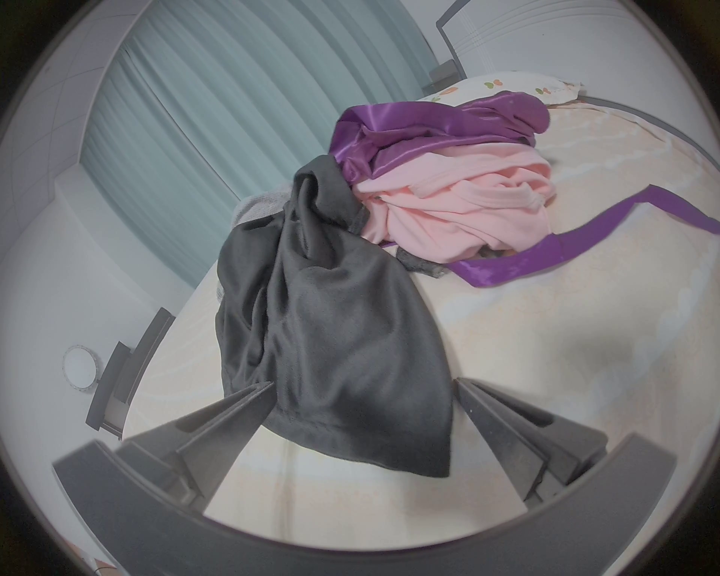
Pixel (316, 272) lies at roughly 145 millimeters from the camera.
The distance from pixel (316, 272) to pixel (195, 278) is 2769 millimeters.
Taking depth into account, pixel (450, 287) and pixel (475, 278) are 18 millimeters apart.
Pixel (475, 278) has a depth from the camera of 112 millimeters.
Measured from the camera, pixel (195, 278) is 2005 millimeters away.
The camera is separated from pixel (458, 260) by 121 millimeters.
